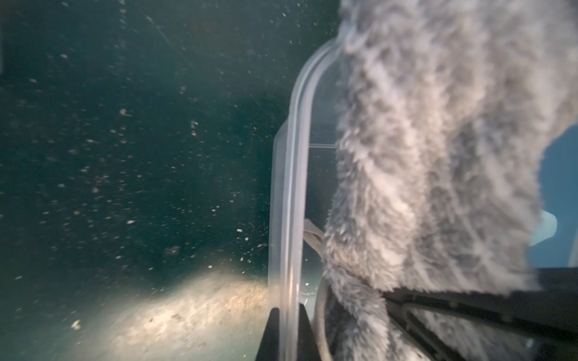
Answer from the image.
1. How far are the surface at 178,204 and the surface at 125,229 from each other? Tell me briefly.
2.8 centimetres or so.
2. Compute the depth of the surface at 159,214 in camera coordinates. Tell me briefly.
I'd say 11.4 centimetres.
3. Need depth of the surface at 178,204 from the camera. Tell me briefly.
It's roughly 11.8 centimetres from the lens.
4. Which one is closer up, the surface at 243,287 or the surface at 125,229? Tell me briefly.
That's the surface at 125,229.
5. Camera-to-surface at 133,106 range? Tell me briefly.
About 10.5 centimetres.
